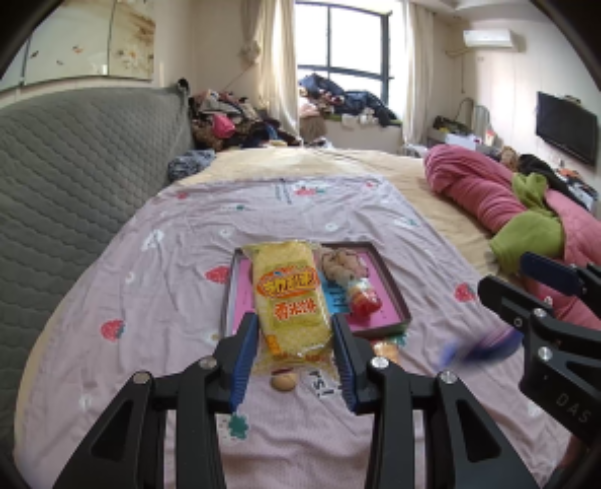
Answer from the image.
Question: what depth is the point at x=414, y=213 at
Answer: roughly 69 cm

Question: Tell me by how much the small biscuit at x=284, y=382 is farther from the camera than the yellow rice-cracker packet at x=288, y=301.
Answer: roughly 15 cm

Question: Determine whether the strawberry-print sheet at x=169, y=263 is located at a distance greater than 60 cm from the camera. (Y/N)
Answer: N

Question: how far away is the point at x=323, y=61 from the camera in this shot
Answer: roughly 242 cm

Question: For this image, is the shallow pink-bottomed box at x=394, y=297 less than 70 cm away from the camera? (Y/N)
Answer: Y

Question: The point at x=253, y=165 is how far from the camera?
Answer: roughly 115 cm

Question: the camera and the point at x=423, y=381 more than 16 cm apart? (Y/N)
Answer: N

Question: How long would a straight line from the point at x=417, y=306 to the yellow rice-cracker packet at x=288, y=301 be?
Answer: roughly 37 cm

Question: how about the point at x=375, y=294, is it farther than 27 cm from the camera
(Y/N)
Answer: Y

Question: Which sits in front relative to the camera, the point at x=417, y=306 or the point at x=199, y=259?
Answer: the point at x=417, y=306

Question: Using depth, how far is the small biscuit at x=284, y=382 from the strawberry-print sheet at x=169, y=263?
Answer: roughly 38 cm

